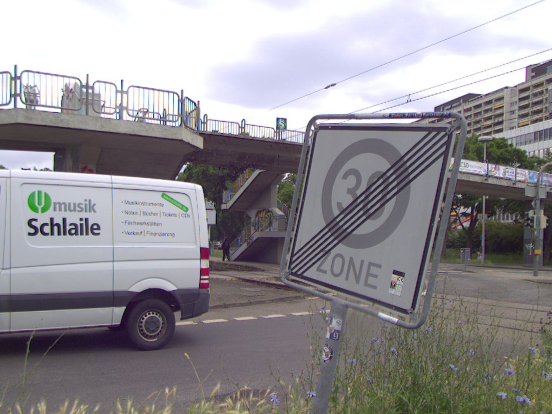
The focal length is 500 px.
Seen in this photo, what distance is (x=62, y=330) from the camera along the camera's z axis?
25.1 feet

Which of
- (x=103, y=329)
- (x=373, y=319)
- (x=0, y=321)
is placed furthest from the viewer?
(x=373, y=319)

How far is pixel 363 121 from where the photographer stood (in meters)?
2.54

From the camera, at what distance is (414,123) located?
7.66 feet

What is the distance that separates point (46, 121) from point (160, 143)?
334 cm

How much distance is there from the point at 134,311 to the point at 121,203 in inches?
56.6

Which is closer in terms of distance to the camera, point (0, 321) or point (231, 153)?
point (0, 321)

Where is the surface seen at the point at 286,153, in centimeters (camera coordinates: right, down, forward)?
(49, -262, 2649)

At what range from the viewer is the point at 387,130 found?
2.41 m

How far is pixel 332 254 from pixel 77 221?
4.83m

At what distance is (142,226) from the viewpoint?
6.85 metres

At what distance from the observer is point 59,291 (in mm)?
6131

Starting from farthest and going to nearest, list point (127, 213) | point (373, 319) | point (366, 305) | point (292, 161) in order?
point (292, 161) > point (366, 305) > point (373, 319) > point (127, 213)

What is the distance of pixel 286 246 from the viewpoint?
281 centimetres

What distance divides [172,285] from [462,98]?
5453 mm

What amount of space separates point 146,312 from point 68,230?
5.04 ft

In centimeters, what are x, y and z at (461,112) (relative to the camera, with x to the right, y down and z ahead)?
(78, -39, 227)

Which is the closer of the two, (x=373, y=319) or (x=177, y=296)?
(x=177, y=296)

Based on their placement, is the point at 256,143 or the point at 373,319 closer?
the point at 373,319

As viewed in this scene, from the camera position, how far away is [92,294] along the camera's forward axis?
6.36 meters

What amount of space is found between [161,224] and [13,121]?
6.90 meters

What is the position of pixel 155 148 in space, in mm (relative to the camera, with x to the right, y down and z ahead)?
(-3675, -1724, 15174)

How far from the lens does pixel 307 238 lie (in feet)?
8.86
